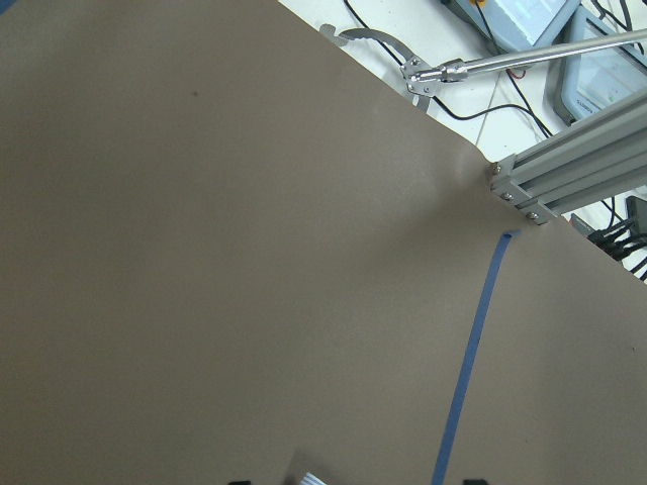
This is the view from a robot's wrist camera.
distance camera to the surface at x=609, y=133 ... 32 cm.
camera distance difference the surface at x=487, y=207 vs the surface at x=426, y=412 ... 8 cm.
which farther the surface at x=580, y=443 vs the surface at x=209, y=229 ... The surface at x=580, y=443.
nearest to cam (the surface at x=370, y=270|the surface at x=310, y=456) ... The surface at x=310, y=456.
range the surface at x=580, y=443 to the surface at x=609, y=133 ... 26 cm.
